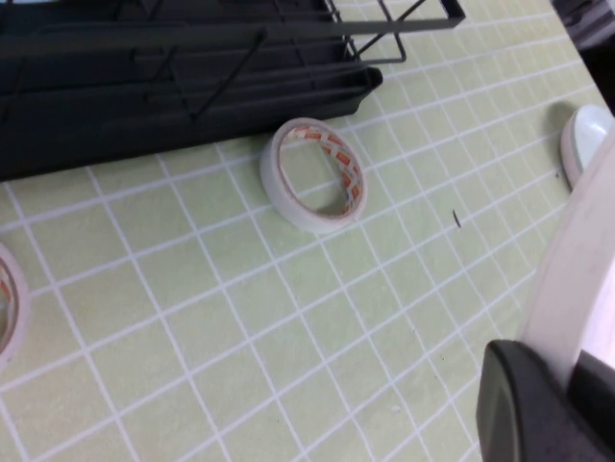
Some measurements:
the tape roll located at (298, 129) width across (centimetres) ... 9.1
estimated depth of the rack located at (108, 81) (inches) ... 14.7
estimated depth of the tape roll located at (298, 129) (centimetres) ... 46.3
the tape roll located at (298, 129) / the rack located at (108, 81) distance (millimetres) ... 151
